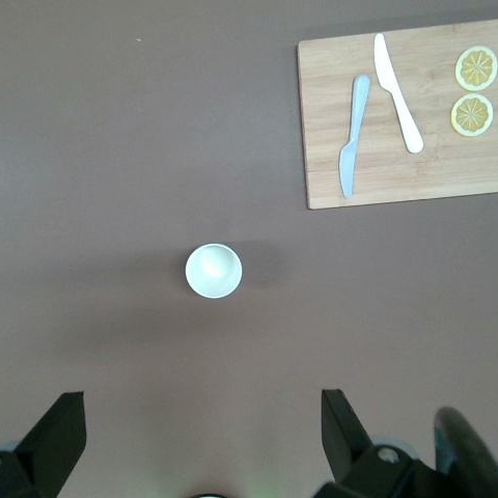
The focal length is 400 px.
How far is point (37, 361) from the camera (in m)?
0.66
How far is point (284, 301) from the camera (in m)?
0.64
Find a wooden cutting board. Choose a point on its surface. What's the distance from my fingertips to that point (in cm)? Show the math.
Where the fingertips would meet: at (203, 396), depth ≈ 16.4 cm
Wooden cutting board: at (493, 161), depth ≈ 58.7 cm
Ahead = object depth - fingertip depth = 58.7 - 16.4 = 42.3 cm
Right of the fingertips ≈ 40.0 cm
Down from the fingertips ≈ -19.2 cm
Straight-line distance = √(ahead² + right² + down²) = √(42.3² + 40.0² + (-19.2)²) = 61.3 cm
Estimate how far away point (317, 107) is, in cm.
57.9
